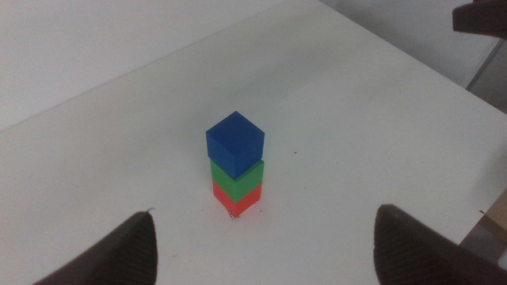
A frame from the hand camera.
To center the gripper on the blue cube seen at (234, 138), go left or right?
left
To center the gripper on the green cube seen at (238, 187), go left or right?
left
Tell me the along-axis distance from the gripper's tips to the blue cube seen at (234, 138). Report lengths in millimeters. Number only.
284
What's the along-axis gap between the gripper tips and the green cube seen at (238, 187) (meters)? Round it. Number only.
0.30
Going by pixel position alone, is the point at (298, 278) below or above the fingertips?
below
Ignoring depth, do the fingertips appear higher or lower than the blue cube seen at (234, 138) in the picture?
lower
